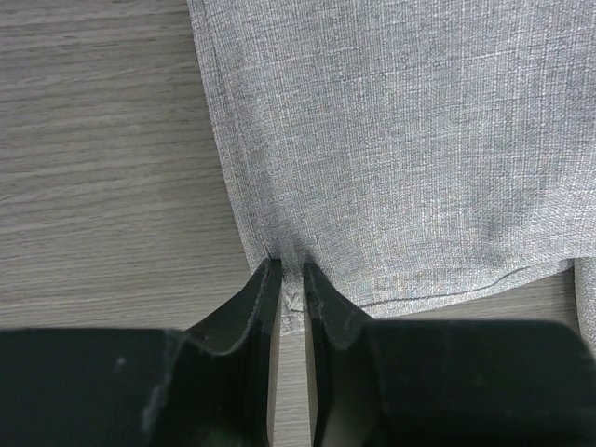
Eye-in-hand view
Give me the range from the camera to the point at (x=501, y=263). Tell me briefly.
From where the picture was taken, the point at (x=501, y=263) is about 15.6 centimetres away.
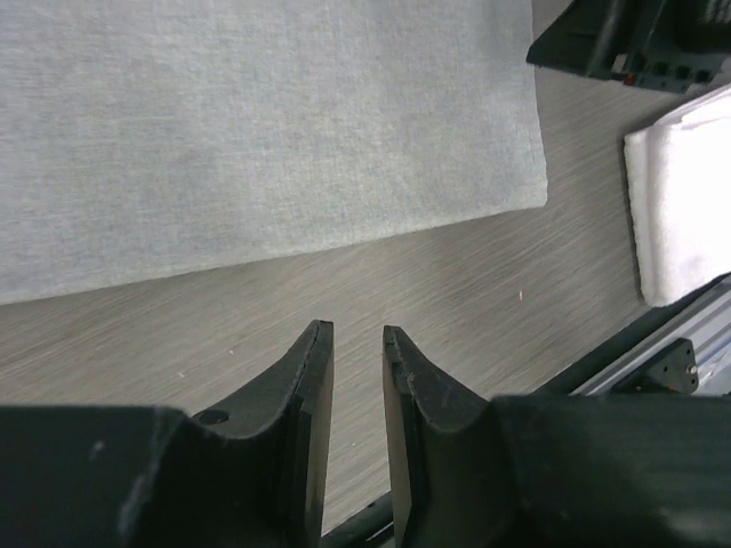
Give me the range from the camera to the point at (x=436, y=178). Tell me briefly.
From where the picture was taken, the point at (x=436, y=178) is about 35.0 centimetres away.
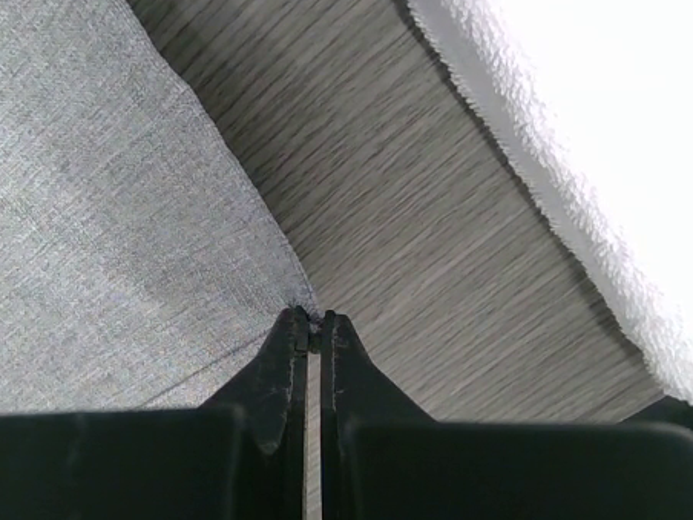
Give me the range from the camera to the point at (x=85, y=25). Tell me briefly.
From where the picture was taken, the point at (x=85, y=25) is about 14.5 centimetres away.
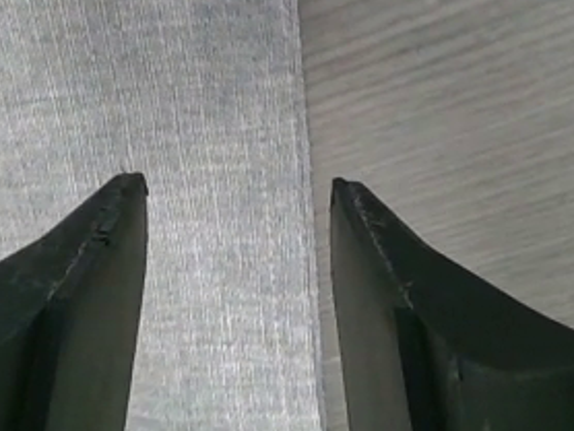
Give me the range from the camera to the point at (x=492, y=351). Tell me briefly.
From where the picture was taken, the point at (x=492, y=351) is about 7.5 centimetres away.
